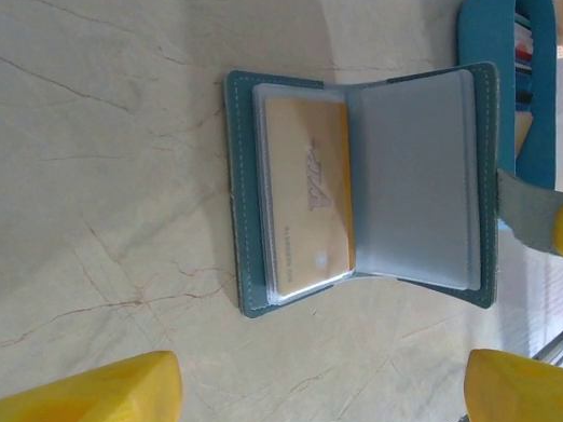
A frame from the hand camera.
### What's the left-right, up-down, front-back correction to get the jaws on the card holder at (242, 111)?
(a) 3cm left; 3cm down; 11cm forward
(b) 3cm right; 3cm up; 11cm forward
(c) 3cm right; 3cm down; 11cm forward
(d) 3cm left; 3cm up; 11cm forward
d

